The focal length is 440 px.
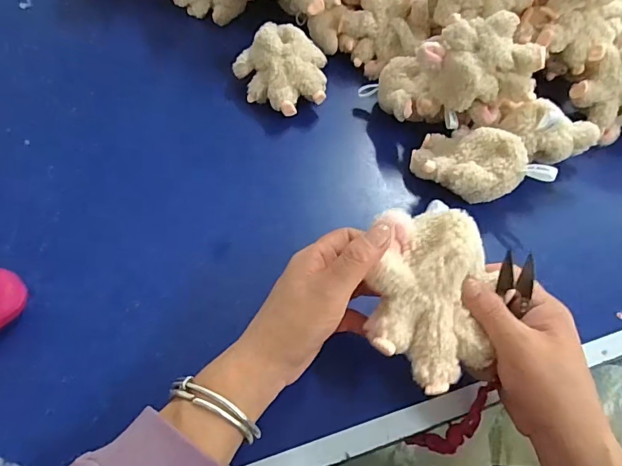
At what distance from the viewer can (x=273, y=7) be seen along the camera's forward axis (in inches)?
26.87

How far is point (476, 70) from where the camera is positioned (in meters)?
0.450

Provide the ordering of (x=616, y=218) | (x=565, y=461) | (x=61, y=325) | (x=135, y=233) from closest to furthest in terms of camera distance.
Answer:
(x=565, y=461) < (x=61, y=325) < (x=135, y=233) < (x=616, y=218)

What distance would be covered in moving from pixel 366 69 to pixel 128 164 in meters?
0.335

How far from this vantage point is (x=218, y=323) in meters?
0.384

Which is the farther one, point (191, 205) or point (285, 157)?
point (285, 157)

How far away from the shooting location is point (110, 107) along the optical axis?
53.2 centimetres

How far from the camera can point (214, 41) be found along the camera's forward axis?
617 millimetres

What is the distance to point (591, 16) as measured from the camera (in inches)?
20.61

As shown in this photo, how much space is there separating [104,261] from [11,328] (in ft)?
0.290

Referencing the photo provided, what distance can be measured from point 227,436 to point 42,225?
28.8 cm

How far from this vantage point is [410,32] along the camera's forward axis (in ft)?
1.854

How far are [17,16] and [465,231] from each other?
693mm

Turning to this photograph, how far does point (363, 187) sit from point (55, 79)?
1.366 feet

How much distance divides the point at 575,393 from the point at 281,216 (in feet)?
0.967

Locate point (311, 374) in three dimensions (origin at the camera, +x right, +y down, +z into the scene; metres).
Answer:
(0.001, 0.114, 0.354)

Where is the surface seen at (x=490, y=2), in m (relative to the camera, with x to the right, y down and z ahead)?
(0.211, -0.272, 0.516)

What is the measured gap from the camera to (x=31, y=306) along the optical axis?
0.369 meters

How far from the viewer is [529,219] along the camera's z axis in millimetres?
467

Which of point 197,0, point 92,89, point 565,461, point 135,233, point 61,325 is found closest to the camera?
point 565,461

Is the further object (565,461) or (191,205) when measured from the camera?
(191,205)

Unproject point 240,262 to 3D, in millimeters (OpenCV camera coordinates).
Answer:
(-68, 28, 421)

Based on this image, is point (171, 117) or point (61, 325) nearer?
point (61, 325)
